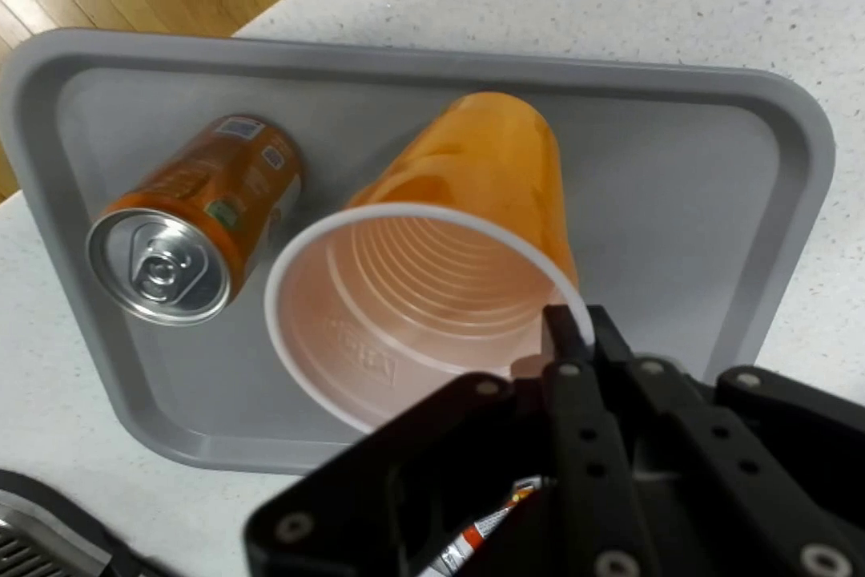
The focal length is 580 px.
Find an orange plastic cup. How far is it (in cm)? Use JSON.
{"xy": [413, 283], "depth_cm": 20.8}
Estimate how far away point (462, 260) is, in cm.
21.2
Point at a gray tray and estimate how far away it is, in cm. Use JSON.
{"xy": [698, 149], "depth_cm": 29.8}
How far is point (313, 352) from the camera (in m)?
0.180
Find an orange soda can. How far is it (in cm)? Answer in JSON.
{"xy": [179, 239], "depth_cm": 21.9}
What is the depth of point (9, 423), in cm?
43.8
